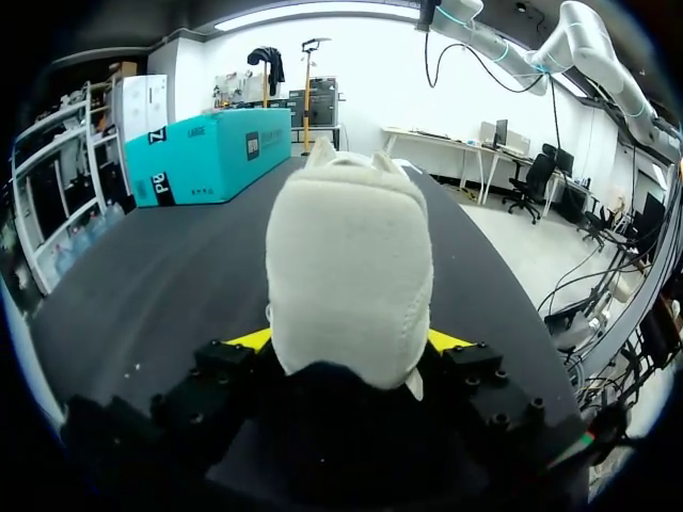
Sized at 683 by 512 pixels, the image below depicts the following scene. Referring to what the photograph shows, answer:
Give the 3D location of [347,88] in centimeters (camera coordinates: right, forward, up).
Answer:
(0.8, 239.6, 214.1)

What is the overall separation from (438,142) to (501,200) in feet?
4.49

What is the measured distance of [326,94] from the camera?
7.207ft

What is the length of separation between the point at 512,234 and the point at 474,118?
1794 mm

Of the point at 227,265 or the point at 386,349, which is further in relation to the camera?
the point at 227,265

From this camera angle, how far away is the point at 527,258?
152.1 cm

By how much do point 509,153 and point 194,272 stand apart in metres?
3.55

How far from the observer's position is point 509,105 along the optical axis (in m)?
2.16

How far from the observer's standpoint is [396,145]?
9.297 ft

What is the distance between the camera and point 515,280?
20.5 cm

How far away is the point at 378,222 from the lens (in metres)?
0.05

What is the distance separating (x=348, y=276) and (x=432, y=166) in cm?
340.0

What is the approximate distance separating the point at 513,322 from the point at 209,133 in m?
0.45

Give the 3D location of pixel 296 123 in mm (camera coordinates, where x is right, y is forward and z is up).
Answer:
(-609, 2352, 1537)

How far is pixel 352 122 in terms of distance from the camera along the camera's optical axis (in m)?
2.67

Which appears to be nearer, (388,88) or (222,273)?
(222,273)

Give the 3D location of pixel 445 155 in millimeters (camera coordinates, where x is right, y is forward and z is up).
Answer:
(1429, 2824, 1383)

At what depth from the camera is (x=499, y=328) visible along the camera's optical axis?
5.96 inches

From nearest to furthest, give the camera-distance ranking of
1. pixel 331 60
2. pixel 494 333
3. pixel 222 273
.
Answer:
pixel 494 333 < pixel 222 273 < pixel 331 60

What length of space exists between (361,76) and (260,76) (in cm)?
138.9

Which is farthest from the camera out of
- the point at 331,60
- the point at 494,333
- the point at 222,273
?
the point at 331,60

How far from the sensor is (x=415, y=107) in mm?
2463

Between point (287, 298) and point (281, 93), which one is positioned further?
point (281, 93)
